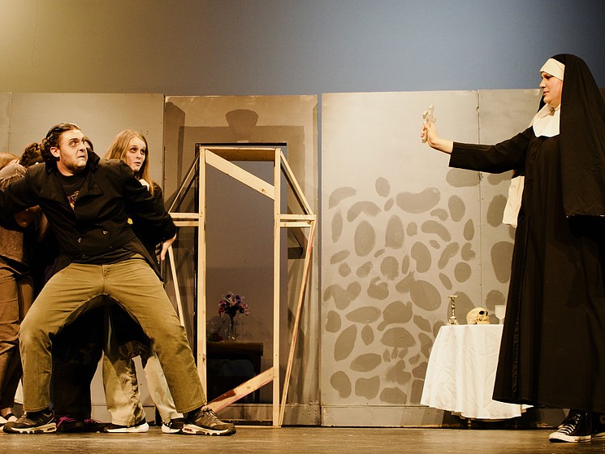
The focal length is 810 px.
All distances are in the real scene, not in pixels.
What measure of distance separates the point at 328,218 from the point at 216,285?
100 centimetres

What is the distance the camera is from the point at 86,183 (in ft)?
11.4

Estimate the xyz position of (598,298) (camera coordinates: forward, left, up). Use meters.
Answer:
(3.23, -1.14, -0.27)

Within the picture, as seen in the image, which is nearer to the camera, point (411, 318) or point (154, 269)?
point (154, 269)

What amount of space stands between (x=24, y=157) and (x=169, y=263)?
1488 mm

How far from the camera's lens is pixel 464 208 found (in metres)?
5.52

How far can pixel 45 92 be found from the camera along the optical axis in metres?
6.11

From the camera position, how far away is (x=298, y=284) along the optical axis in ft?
18.1

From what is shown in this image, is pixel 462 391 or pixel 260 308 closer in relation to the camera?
pixel 462 391

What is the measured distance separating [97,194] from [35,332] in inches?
25.3

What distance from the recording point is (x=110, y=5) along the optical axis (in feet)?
20.2

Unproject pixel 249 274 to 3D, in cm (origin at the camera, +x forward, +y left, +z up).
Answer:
(591, 38, -35)

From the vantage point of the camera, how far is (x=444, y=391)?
16.3 feet

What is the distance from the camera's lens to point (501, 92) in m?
5.56

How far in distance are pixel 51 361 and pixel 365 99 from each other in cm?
294

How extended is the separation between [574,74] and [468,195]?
2220mm

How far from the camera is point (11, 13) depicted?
622 cm

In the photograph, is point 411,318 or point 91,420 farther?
point 411,318

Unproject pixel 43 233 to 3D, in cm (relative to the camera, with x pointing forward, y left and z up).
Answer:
(396, 128, -3)

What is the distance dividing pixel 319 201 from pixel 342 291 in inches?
25.3

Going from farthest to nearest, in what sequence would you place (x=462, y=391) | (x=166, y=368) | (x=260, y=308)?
(x=260, y=308) > (x=462, y=391) > (x=166, y=368)

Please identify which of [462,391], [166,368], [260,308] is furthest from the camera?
[260,308]

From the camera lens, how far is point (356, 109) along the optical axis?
559cm
